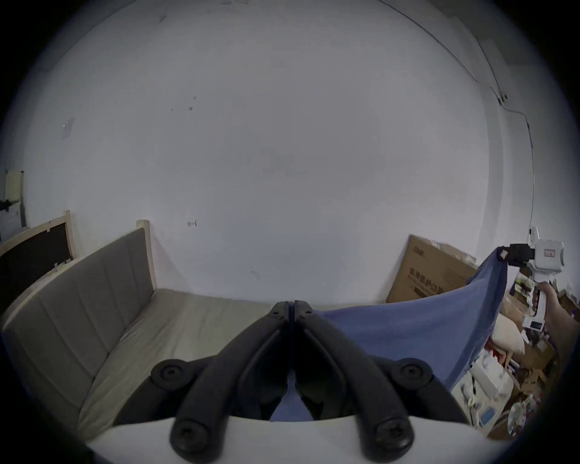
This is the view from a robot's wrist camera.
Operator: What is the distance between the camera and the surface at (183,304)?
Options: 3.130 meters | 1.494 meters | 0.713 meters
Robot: 0.713 meters
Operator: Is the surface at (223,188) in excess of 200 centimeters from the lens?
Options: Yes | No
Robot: No
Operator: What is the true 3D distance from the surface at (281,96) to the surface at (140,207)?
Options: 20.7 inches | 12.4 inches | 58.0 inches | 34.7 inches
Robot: 34.7 inches
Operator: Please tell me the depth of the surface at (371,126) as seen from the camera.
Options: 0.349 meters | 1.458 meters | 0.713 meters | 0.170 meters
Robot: 0.713 meters
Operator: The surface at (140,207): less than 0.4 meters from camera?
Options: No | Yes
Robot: No
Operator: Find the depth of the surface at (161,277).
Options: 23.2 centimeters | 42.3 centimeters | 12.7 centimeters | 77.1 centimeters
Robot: 77.1 centimeters
